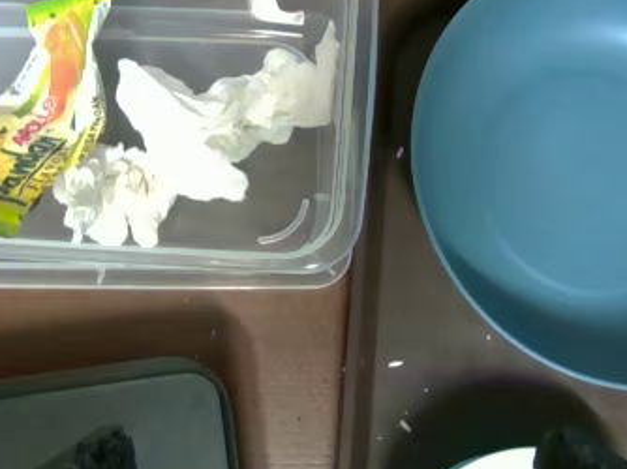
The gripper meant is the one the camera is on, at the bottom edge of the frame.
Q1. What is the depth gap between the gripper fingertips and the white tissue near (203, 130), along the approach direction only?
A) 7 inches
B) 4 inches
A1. A

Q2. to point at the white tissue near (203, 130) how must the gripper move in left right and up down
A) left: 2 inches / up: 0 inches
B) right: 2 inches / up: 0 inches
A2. A

